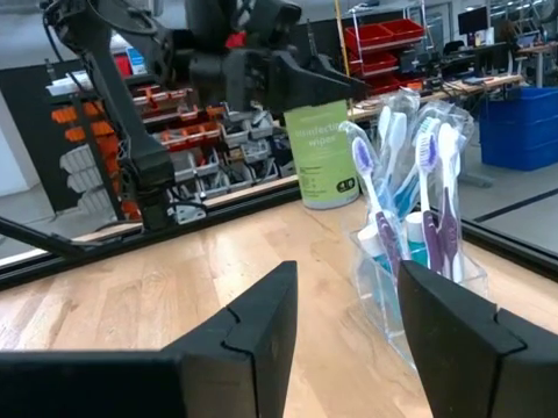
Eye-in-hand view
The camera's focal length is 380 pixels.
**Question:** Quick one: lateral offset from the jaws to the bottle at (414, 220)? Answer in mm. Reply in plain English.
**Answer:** The TCP must translate sideways to align with the bottle at (414, 220), by 69 millimetres right.

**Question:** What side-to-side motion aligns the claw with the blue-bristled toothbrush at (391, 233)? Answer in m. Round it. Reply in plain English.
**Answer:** Seen from the wrist camera, the blue-bristled toothbrush at (391, 233) is offset from the fingertips by 0.05 metres right.

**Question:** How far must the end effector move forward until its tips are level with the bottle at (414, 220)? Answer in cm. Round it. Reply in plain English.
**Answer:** The approach depth from the fingertips to the bottle at (414, 220) is about 17 centimetres.

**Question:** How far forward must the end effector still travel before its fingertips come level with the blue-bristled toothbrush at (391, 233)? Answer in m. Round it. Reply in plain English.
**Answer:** Projected onto the approach axis, the distance from the fingertips to the blue-bristled toothbrush at (391, 233) comes to 0.16 metres.

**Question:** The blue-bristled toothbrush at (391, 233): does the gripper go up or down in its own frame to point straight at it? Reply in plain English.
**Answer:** To aim directly at the blue-bristled toothbrush at (391, 233), the end effector must shift, in its own frame, down.

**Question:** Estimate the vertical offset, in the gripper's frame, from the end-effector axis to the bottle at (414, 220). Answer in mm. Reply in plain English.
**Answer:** The up/down offset of the bottle at (414, 220) from the tool axis, in the gripper's frame, is 53 millimetres down.

